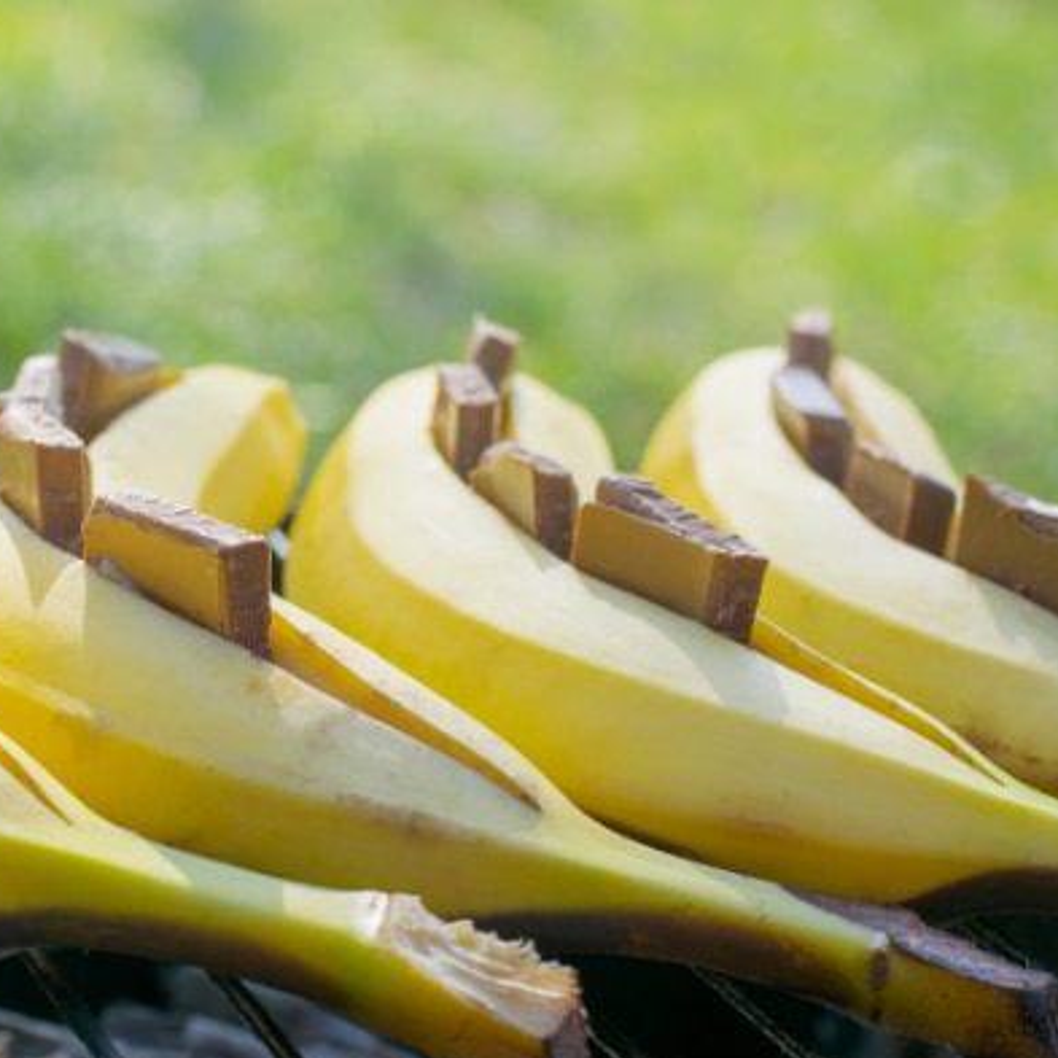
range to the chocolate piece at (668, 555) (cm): 41.7
